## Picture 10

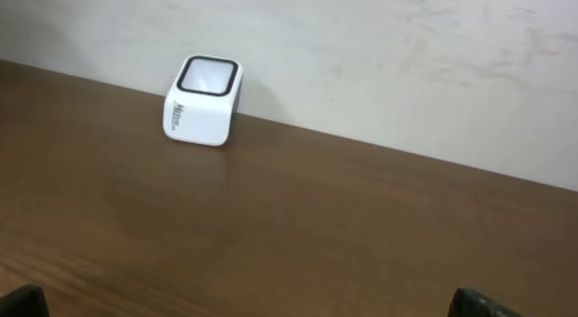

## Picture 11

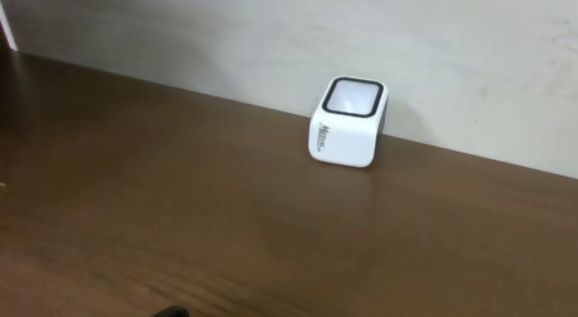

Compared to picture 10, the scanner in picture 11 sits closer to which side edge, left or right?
Right
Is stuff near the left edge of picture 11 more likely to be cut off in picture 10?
Yes
